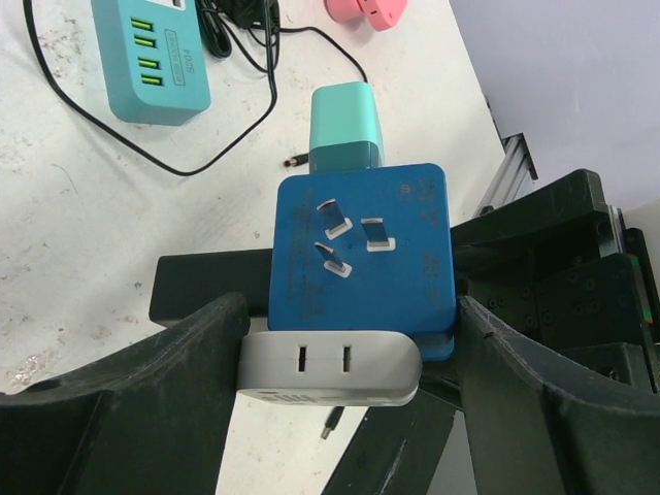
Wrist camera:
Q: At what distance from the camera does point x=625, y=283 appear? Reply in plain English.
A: Roughly 17.0 cm from the viewpoint.
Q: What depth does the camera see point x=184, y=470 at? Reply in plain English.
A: I'd say 10.2 cm.
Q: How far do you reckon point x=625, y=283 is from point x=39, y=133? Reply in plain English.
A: Approximately 29.1 cm.
